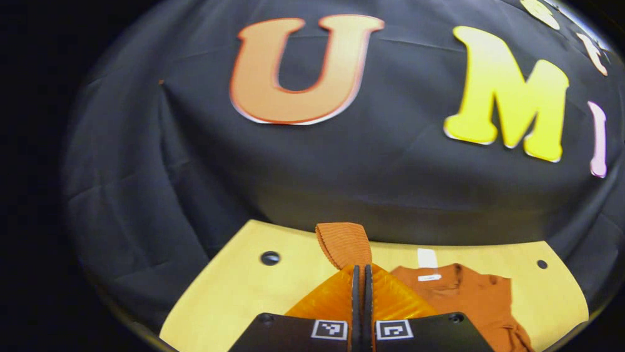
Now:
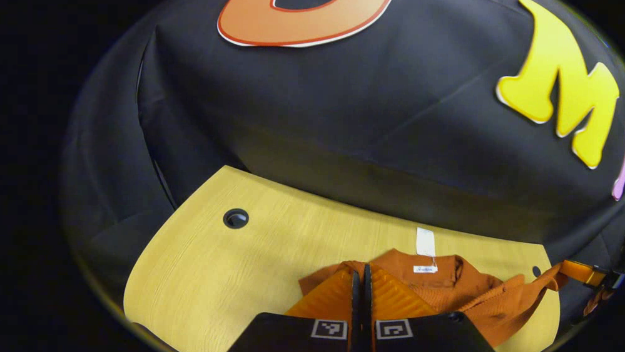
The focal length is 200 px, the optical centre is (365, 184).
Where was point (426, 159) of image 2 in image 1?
[409, 193]
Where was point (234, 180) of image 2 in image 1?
[261, 230]
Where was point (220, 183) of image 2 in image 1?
[249, 234]
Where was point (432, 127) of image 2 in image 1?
[407, 169]
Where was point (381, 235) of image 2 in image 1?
[388, 258]
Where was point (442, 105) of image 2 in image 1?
[409, 151]
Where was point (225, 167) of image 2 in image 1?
[251, 221]
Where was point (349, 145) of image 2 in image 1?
[350, 192]
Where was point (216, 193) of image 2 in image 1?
[247, 242]
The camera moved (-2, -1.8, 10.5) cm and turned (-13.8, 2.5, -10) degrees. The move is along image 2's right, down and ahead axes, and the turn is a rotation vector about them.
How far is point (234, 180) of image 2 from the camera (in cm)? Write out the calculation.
In image 1: (261, 230)
Lens distortion: too large to triangulate
Estimated depth ≈ 41.3 cm
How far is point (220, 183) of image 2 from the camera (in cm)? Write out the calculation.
In image 1: (249, 234)
Lens distortion: too large to triangulate
Estimated depth ≈ 39.1 cm
